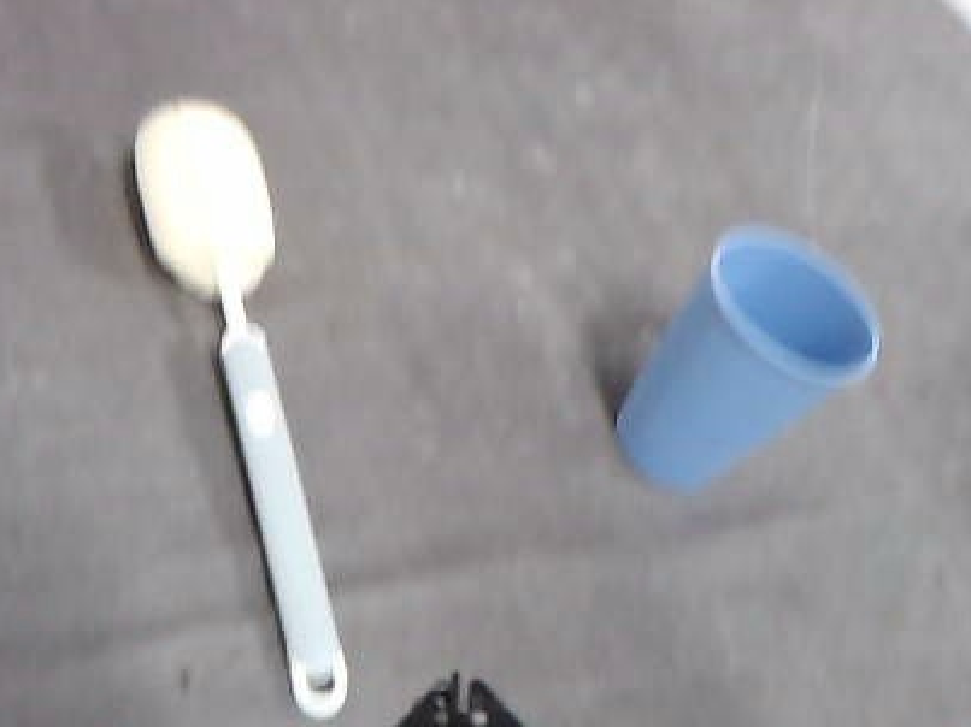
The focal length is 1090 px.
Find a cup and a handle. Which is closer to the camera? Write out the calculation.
Cup: at (738, 381), depth ≈ 45.5 cm
Handle: at (314, 658), depth ≈ 39.2 cm
Compare the depths: 39.2 < 45.5
Closer: handle
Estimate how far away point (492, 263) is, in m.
0.574
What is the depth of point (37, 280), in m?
0.452
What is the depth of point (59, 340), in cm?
43.9
